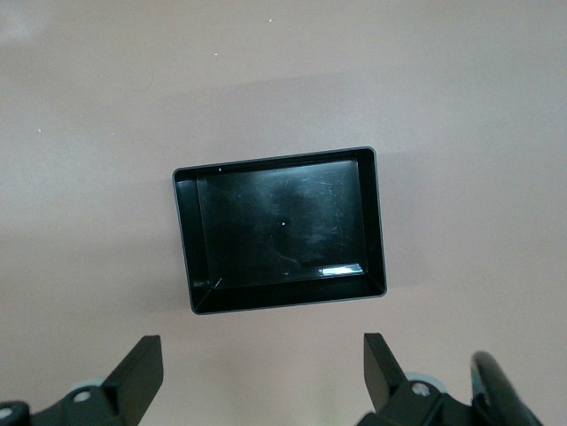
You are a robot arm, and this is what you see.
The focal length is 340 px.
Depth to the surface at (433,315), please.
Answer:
65.6 cm
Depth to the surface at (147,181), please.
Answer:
64.6 cm
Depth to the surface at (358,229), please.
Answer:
64.2 cm
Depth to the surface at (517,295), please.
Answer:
64.6 cm
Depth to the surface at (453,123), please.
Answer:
61.6 cm
